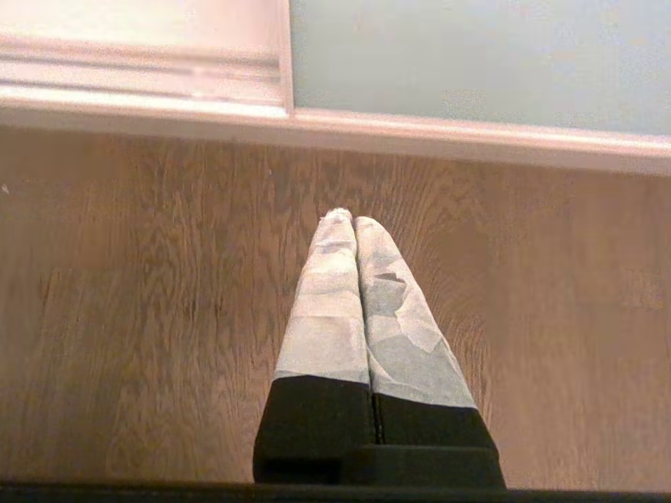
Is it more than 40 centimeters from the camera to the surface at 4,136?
Yes.

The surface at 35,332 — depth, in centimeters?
62.2 centimeters.

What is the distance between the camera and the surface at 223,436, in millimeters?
610 millimeters.

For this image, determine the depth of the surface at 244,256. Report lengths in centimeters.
67.4 centimeters.

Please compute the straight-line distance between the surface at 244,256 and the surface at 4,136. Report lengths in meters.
0.438 meters.

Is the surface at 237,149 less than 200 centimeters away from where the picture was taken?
Yes.

